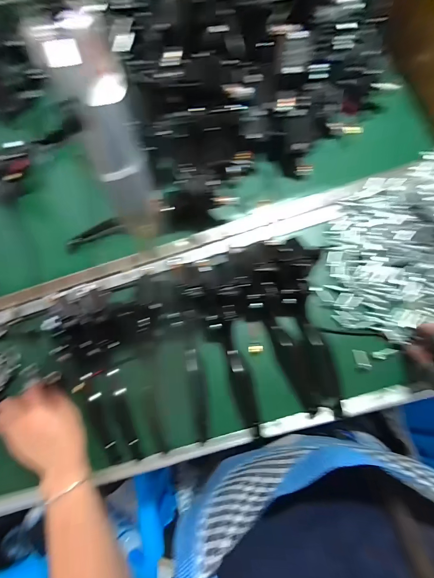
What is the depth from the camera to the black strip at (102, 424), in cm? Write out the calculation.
Edge pixels: (91, 393), (114, 464)
True size parallel to the image plane ~ 10.3 cm
Size in pixels = sqrt((114 - 91)**2 + (464 - 393)**2) = 75 px
Focal length ~ 280 px
Depth = focal length * true size / size in pixels = 280 * 10.3 / 75 = 38.5 cm
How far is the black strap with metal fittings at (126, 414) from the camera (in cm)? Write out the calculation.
Edge pixels: (111, 366), (134, 459)
True size parallel to the image plane ~ 13.5 cm
Size in pixels = sqrt((134 - 111)**2 + (459 - 366)**2) = 96 px
Depth = focal length * true size / size in pixels = 280 * 13.5 / 96 = 39.4 cm
